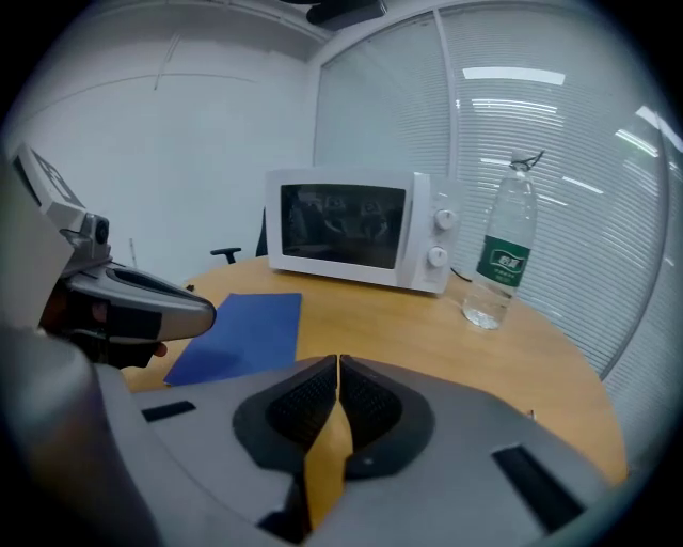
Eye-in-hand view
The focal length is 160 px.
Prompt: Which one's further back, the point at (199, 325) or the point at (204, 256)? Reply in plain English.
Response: Comparing the point at (199, 325) with the point at (204, 256), the object at greater depth is the point at (204, 256).

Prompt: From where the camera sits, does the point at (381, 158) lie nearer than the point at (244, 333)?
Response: no

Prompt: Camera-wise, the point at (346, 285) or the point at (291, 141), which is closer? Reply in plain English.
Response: When the point at (346, 285) and the point at (291, 141) are compared by distance to the camera, the closer is the point at (346, 285).

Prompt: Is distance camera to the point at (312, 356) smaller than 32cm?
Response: yes

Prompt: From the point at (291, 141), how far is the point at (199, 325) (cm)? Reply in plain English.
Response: The distance of the point at (291, 141) from the point at (199, 325) is about 168.6cm.

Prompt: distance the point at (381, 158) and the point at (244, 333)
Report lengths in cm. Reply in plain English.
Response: The point at (381, 158) and the point at (244, 333) sit about 106.1cm from each other.

